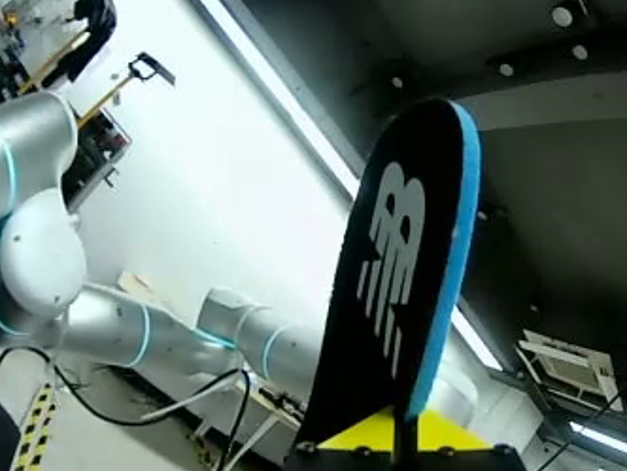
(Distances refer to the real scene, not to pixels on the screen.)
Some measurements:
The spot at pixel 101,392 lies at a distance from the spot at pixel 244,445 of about 1.22m.
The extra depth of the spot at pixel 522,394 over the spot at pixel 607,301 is 1.31m.
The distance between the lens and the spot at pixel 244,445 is 2.86m.
